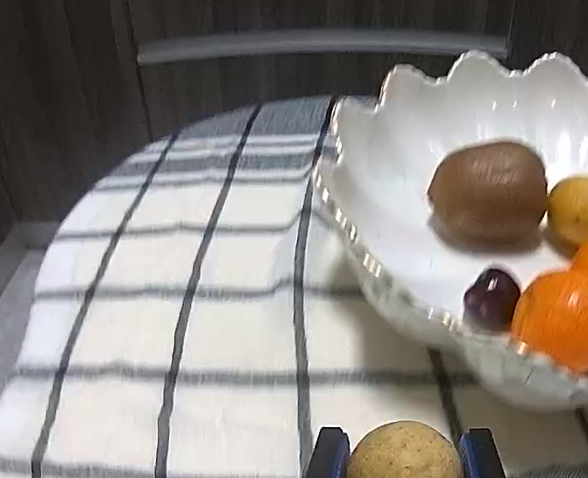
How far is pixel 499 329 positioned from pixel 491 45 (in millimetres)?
649

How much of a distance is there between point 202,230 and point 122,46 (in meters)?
0.632

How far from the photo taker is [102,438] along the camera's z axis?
0.212 m

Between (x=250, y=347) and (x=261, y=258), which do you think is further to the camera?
(x=261, y=258)

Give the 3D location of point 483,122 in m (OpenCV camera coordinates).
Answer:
(0.121, -0.079, 0.333)

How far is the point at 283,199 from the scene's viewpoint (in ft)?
1.109

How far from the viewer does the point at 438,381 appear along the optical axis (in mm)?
220

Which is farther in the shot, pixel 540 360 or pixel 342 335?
pixel 342 335

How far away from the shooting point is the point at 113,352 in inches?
9.87

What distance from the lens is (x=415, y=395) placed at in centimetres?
21.6

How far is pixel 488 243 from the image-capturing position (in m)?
0.266

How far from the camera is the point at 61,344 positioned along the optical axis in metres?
0.258

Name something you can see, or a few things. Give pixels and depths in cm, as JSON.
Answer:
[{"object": "checked cloth", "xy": [201, 326], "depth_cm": 25.9}, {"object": "white scalloped bowl", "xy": [586, 98], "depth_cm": 32.5}]

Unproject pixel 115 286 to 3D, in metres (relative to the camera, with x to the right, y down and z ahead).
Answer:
(-0.100, 0.024, 0.289)

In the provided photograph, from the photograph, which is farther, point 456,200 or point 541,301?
point 456,200

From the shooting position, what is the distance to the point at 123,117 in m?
0.902

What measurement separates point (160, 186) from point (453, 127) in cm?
19.9

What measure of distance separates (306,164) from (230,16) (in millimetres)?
512
